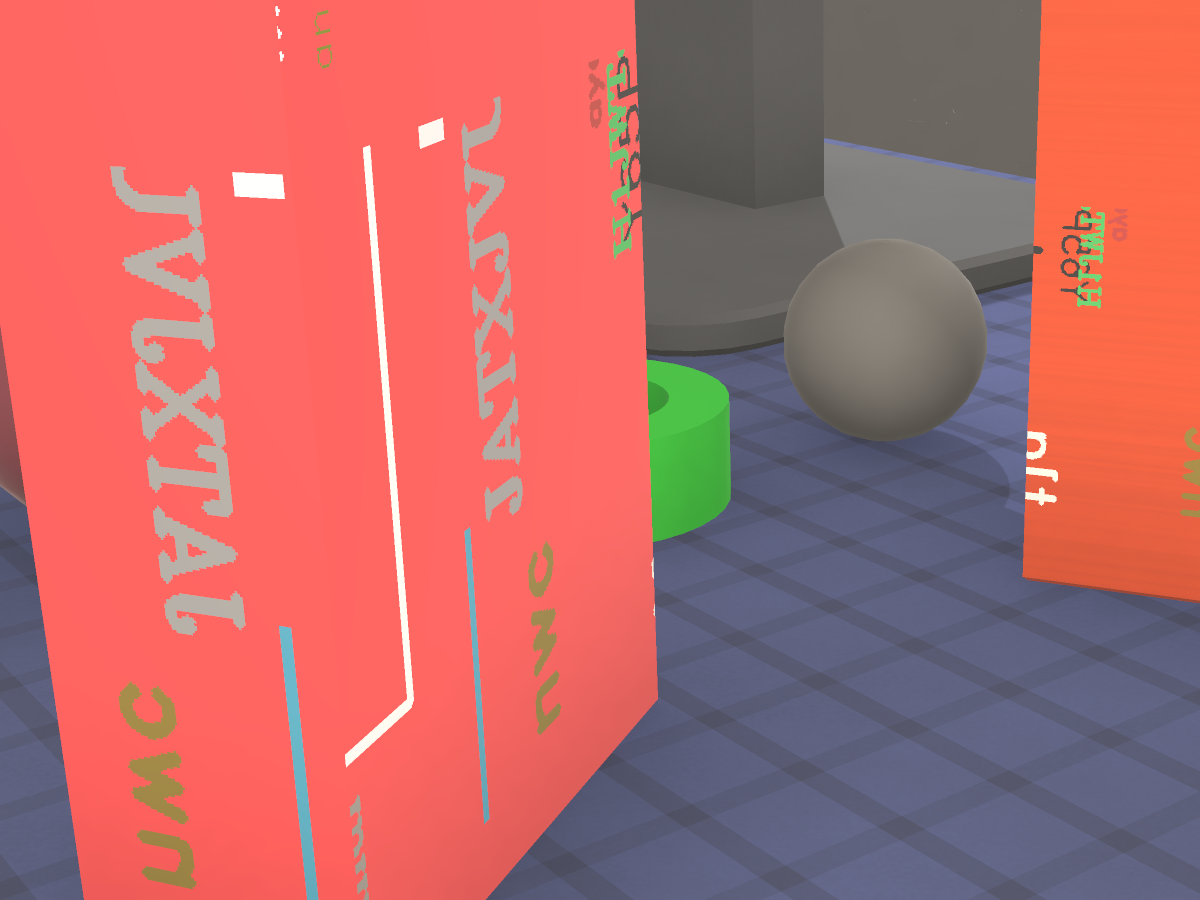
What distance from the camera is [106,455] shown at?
0.20m

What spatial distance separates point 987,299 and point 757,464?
131mm

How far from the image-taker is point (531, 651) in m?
0.24

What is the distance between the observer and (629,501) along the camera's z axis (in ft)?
0.89

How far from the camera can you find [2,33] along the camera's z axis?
0.19m

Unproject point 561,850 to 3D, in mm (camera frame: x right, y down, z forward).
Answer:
(-5, 51, 251)

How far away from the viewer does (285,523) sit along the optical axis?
0.647ft

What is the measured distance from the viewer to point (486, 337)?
0.23 meters

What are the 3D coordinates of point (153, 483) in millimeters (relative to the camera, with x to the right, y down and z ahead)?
(-46, 3, 202)

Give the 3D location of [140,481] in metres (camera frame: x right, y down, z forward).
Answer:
(-0.047, 0.003, 0.203)

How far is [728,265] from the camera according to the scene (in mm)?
492

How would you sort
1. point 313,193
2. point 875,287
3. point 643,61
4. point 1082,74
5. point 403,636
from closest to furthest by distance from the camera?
point 313,193, point 403,636, point 1082,74, point 875,287, point 643,61

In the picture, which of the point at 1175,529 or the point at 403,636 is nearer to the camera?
the point at 403,636

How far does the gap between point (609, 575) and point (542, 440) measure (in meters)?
0.03

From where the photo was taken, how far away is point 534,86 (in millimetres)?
230

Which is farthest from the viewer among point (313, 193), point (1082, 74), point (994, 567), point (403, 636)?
point (994, 567)

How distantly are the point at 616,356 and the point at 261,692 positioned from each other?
77 millimetres

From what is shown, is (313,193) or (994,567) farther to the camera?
(994,567)

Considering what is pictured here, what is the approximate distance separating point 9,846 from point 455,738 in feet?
0.23

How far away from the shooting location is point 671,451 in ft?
1.13

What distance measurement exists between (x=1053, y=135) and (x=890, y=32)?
295.1 cm

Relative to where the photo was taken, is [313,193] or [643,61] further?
[643,61]

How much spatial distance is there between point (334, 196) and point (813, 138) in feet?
1.25
